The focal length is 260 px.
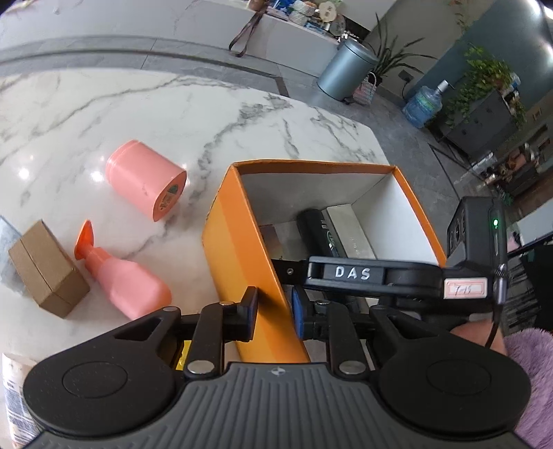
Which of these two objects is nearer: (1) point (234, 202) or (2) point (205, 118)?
(1) point (234, 202)

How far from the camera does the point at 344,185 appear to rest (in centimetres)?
29.2

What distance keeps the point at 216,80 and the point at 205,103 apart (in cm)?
8.2

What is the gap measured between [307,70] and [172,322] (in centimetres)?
185.4

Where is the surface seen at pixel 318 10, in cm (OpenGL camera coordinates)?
(26.8, 144.6, -121.6)

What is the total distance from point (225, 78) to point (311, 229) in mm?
1184

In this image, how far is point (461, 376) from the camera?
0.147 ft

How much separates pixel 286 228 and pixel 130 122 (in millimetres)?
257

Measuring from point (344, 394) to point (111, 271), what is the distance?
0.19m

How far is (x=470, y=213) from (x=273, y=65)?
66.04 inches

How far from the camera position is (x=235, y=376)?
5.7 cm

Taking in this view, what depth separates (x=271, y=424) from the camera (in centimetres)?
4.0

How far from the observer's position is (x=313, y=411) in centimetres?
4.5

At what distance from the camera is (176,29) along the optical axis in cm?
107.9

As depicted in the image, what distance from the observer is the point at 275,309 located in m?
0.14

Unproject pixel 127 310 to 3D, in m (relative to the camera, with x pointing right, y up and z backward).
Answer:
(-0.113, -0.060, -0.165)

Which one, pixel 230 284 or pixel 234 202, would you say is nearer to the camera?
pixel 234 202

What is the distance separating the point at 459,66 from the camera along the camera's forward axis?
162.2 centimetres

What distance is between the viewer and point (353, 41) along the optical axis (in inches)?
49.65

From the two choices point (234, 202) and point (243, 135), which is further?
point (243, 135)

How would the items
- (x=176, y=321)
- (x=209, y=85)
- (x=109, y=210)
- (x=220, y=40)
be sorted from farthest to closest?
1. (x=220, y=40)
2. (x=209, y=85)
3. (x=109, y=210)
4. (x=176, y=321)

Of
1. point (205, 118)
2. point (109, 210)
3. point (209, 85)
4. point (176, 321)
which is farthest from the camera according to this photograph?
point (209, 85)

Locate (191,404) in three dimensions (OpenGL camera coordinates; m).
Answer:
(-0.019, -0.038, -0.045)
